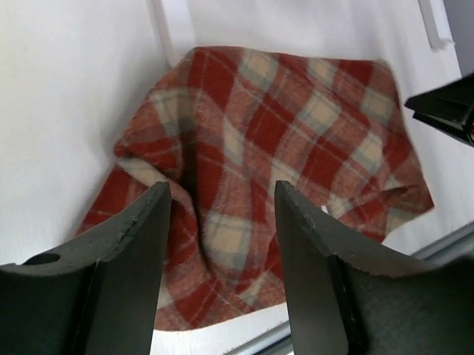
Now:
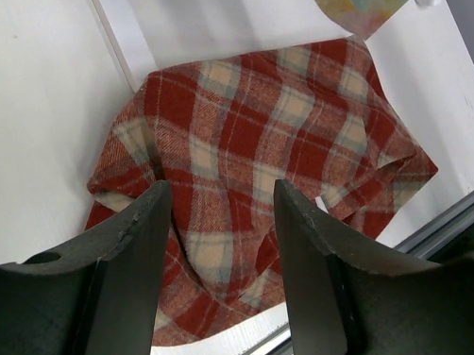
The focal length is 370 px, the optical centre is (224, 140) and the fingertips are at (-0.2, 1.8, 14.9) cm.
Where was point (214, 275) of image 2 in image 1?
[229, 261]
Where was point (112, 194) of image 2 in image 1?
[137, 160]
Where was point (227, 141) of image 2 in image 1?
[253, 132]
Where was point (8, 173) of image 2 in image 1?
[31, 118]
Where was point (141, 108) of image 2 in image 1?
[185, 78]
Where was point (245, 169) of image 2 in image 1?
[264, 163]
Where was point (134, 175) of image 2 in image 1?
[163, 145]
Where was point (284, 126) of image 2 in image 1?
[307, 129]
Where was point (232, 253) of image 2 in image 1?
[249, 241]
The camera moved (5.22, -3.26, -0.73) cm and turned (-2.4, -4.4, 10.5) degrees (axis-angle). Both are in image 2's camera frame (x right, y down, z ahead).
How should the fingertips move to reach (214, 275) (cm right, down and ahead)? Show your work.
In image 1: (229, 261)
Lens distortion: small
With the camera's turn undone = (229, 261) rotated by (2.4, 4.4, -10.5) degrees = (278, 239)
Parallax in x = 278 - 214 = 64 px
Pixels from centre = 278 - 224 = 54 px
Depth = (focal length × move right - pixels from centre × move ahead) / parallax = (370 × 5.22 - 54 × (-0.73)) / 64 = (1931.4 - (-39.42)) / 64 = 1970.82 / 64 = 30.8 cm
Right of the camera = (x - centre x) × depth / focal length = (214 - 224) × 30.8 / 370 = -0.8 cm
Down from the camera = (y - centre y) × depth / focal length = (275 - 140) × 30.8 / 370 = 11.2 cm
From the fingertips = (right, down, depth) - fingertips = (-0.8, 11.2, 30.8) - (-0.2, 1.8, 14.9) = (-0.6, 9.4, 15.9) cm
Would the fingertips close on that exact spot? no
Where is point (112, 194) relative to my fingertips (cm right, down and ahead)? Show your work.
In image 1: (137, 160)
Lens distortion: small
With the camera's turn undone = (137, 160) rotated by (2.4, 4.4, -10.5) degrees = (170, 157)
Parallax in x = 170 - 112 = 58 px
Pixels from centre = 170 - 224 = -54 px
Depth = (focal length × move right - pixels from centre × move ahead) / parallax = (370 × 5.22 - (-54) × (-0.73)) / 58 = (1931.4 - 39.42) / 58 = 1891.98 / 58 = 32.6 cm
Right of the camera = (x - centre x) × depth / focal length = (112 - 224) × 32.6 / 370 = -9.9 cm
Down from the camera = (y - centre y) × depth / focal length = (194 - 140) × 32.6 / 370 = 4.8 cm
From the fingertips = (right, down, depth) - fingertips = (-9.9, 4.8, 32.6) - (-0.2, 1.8, 14.9) = (-9.7, 3.0, 17.7) cm
Would the fingertips close on that exact spot? no
